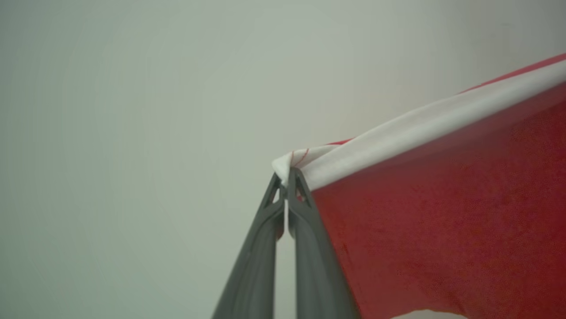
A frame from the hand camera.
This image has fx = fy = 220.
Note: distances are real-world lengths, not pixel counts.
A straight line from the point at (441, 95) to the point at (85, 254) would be 64.4 cm long.
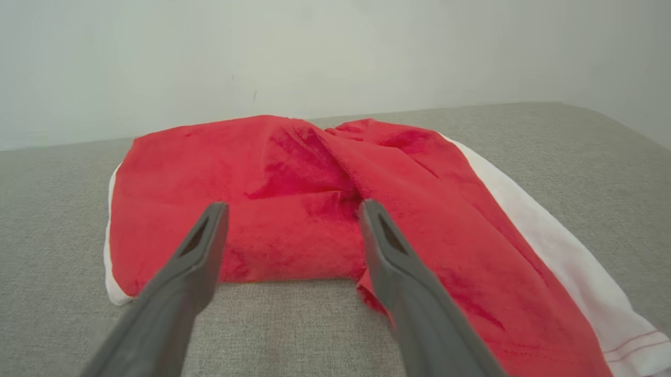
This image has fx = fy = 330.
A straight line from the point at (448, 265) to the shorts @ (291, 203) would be 10.3 cm long.
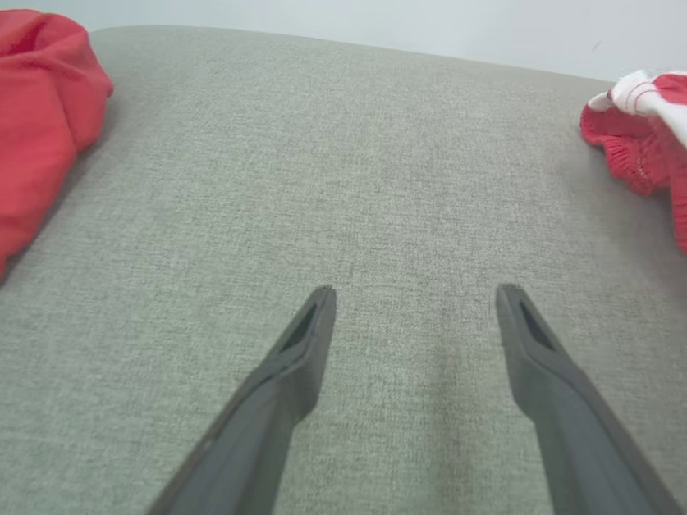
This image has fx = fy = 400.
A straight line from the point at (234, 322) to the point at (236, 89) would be 19.3 cm long.
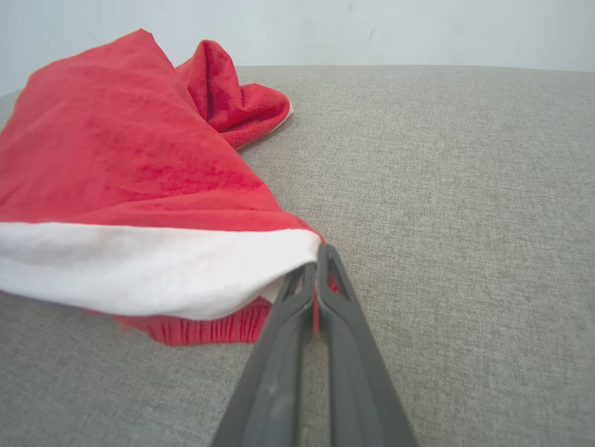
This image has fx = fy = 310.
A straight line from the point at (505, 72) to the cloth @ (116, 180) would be 34.0 cm long.
